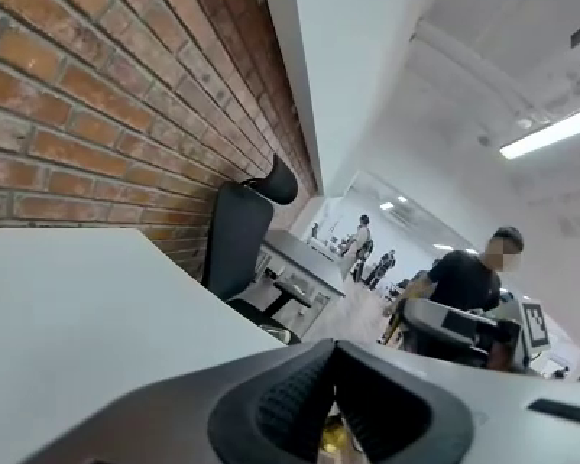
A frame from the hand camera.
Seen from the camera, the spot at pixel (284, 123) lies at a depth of 1029 millimeters.
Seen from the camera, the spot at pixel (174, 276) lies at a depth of 533 millimeters.
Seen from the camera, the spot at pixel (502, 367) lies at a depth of 129 millimeters.
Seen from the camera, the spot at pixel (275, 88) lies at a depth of 774 millimeters.
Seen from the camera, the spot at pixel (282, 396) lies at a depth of 70 millimeters.
